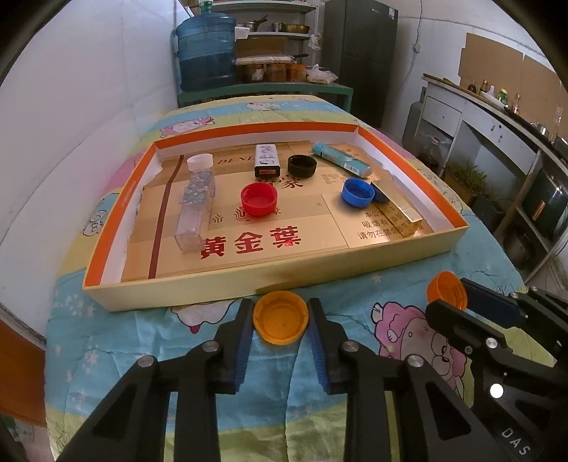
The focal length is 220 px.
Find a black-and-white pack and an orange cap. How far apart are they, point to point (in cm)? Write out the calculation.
Black-and-white pack: at (267, 161), depth ≈ 20.8 cm
Orange cap: at (280, 318), depth ≈ 12.0 cm
Difference across the image ≈ 12.9 cm
Depth difference = 20.8 - 12.0 = 8.8 cm
Straight-line distance = sqrt(difference across the image^2 + depth difference^2) = sqrt(12.9^2 + 8.8^2) = 15.6 cm
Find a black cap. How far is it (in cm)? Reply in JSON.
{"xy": [302, 166], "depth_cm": 22.2}
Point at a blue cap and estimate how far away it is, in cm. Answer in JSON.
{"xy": [357, 192], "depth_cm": 19.7}
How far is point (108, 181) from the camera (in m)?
0.247
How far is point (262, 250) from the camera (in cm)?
15.6
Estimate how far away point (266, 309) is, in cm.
12.1
